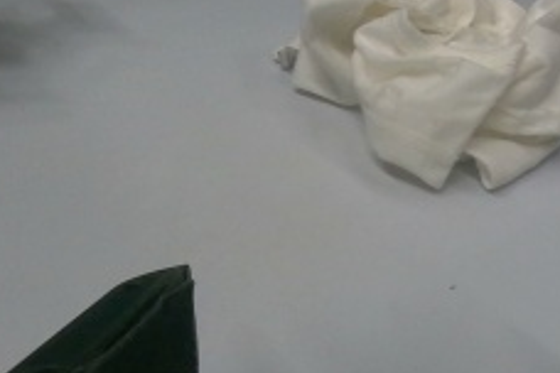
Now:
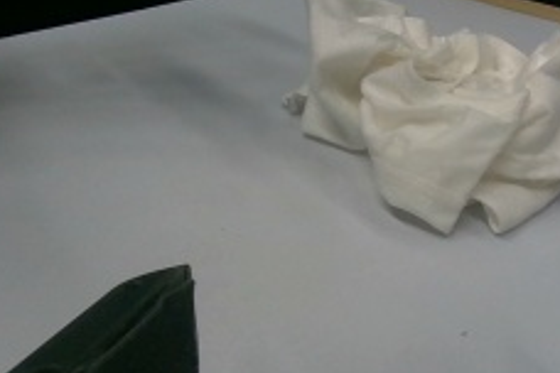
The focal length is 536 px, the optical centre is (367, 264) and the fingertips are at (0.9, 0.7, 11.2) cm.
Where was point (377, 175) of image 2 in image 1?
[368, 129]
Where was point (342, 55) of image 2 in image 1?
[334, 4]
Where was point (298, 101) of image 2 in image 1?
[289, 55]
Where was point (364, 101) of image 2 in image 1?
[356, 53]
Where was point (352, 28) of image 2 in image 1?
out of view
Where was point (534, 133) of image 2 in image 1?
[529, 87]
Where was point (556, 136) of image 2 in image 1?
[552, 91]
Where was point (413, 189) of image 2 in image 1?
[405, 143]
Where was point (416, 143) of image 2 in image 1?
[408, 95]
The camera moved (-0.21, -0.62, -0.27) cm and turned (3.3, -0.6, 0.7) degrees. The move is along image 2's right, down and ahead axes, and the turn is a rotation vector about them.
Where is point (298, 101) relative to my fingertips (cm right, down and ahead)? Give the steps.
In image 1: (289, 55)
Lens distortion: small, but the shift is too small to rely on once the turn is undone
Depth ~ 33.9 cm
Right of the camera = (x - centre x) * depth / focal length = (298 - 367) * 33.9 / 536 = -4.4 cm
Down from the camera = (y - centre y) * depth / focal length = (101 - 264) * 33.9 / 536 = -10.3 cm
Offset = (right, down, depth) - fingertips = (-4.4, -10.3, 33.9) - (0.9, 0.7, 11.2) = (-5.3, -11.0, 22.7) cm
Between the fingers? no
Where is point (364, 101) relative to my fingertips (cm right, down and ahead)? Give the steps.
In image 1: (356, 53)
Lens distortion: small, but the shift is too small to rely on once the turn is undone
Depth ~ 25.9 cm
Right of the camera = (x - centre x) * depth / focal length = (364 - 367) * 25.9 / 536 = -0.1 cm
Down from the camera = (y - centre y) * depth / focal length = (101 - 264) * 25.9 / 536 = -7.9 cm
Offset = (right, down, depth) - fingertips = (-0.1, -7.9, 25.9) - (0.9, 0.7, 11.2) = (-1.0, -8.6, 14.7) cm
Between the fingers? no
